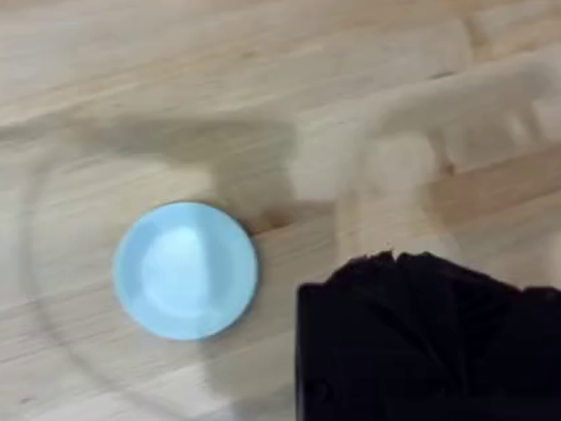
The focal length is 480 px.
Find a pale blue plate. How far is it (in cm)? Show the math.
Position in the image: (185, 269)
Opposite edges: (114, 271), (259, 271)
Apparent span = 259 - 114 = 145 px
Actual span ≈ 11.8 cm
Distance = focal length * actual span / apparent span = 480 * 11.8 / 145 = 39.1 cm
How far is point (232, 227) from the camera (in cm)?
40.2
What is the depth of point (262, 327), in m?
0.42
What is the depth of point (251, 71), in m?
0.40
